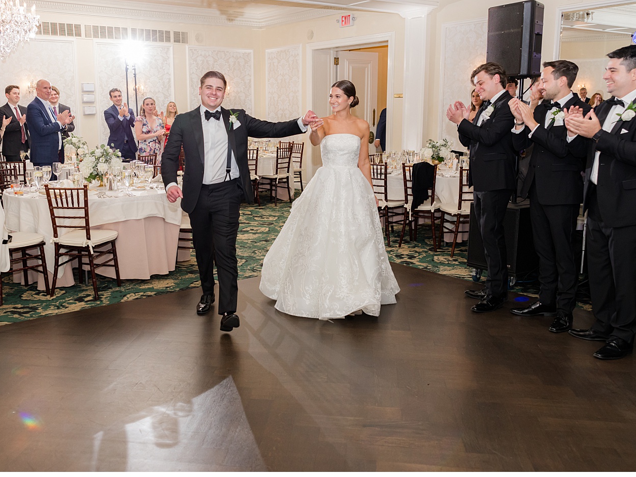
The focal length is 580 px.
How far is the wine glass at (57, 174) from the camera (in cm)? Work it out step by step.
Opposite edges: (59, 162), (59, 186)
Actual size ≈ 22.9 cm
Apparent size = 186 - 162 = 24 px
Depth = focal length * actual size / apparent size = 580 * 22.9 / 24 = 553.4 cm
